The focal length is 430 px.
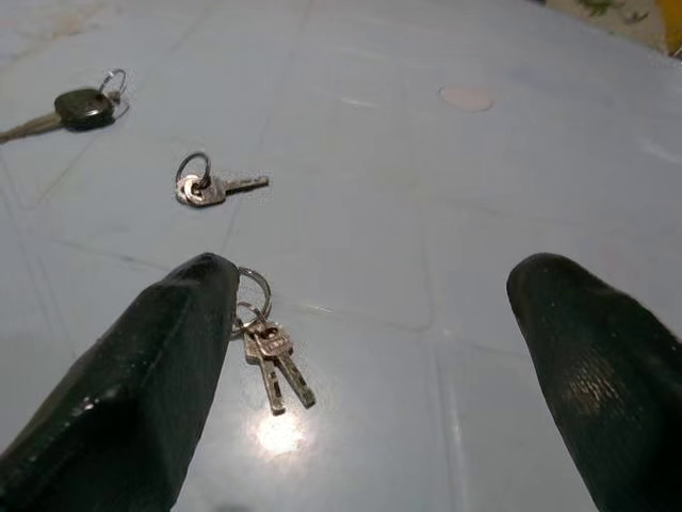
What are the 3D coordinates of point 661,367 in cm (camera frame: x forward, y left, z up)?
(6.1, -4.6, -1.7)

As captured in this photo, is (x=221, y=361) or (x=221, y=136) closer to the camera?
(x=221, y=361)

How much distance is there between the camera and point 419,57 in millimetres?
454

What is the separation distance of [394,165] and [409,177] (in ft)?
0.049

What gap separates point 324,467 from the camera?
0.513 feet

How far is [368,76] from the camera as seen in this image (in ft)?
1.324

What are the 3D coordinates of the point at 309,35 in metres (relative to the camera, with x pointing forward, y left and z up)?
(0.460, 0.031, 0.225)

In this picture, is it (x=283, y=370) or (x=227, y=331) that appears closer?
(x=227, y=331)

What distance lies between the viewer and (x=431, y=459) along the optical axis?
0.163m

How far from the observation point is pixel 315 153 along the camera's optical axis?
0.301 metres

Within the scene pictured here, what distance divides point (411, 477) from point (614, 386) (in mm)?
111

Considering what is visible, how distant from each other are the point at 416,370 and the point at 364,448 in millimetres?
42

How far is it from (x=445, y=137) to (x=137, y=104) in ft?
0.767

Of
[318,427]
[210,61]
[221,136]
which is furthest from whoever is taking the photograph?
[210,61]

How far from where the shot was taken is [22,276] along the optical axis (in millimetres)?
201

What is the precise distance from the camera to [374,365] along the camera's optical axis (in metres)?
0.189

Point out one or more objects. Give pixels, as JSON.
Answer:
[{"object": "two-key ring", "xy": [266, 352]}]

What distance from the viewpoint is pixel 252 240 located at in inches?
9.18
